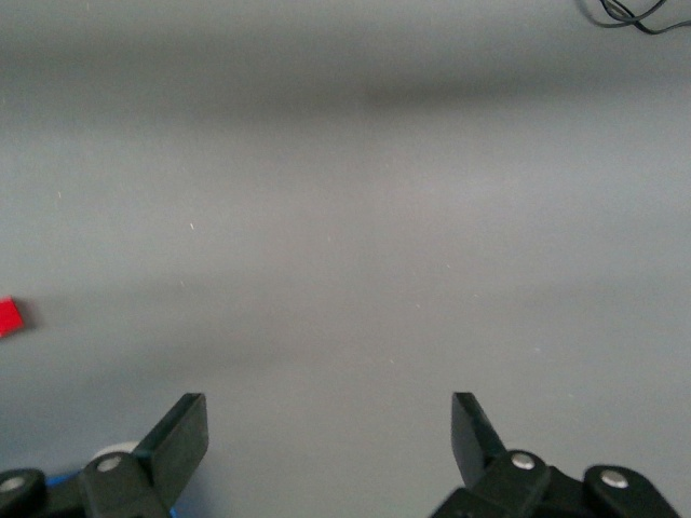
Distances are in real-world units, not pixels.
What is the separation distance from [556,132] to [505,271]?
17.4 centimetres

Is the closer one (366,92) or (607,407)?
(366,92)

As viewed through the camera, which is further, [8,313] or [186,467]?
[8,313]

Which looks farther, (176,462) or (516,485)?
(176,462)

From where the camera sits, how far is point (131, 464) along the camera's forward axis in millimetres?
106

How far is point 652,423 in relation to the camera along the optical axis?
0.571 m

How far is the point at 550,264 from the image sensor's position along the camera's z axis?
20.38 inches

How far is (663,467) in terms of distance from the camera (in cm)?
58.5

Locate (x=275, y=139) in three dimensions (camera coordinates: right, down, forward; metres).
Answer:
(-0.081, -0.136, 0.468)

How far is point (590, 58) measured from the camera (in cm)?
47.5

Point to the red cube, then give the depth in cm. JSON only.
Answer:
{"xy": [9, 317], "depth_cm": 46.7}

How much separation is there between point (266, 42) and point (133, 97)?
6.14 inches

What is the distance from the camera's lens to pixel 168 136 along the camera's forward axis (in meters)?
0.459

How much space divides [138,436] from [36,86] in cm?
42.0

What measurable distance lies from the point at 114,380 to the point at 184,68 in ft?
1.229

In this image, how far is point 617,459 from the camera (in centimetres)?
57.7

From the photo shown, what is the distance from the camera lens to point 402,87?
46.7 cm

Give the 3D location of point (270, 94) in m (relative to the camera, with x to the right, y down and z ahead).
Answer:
(-0.086, -0.183, 0.459)
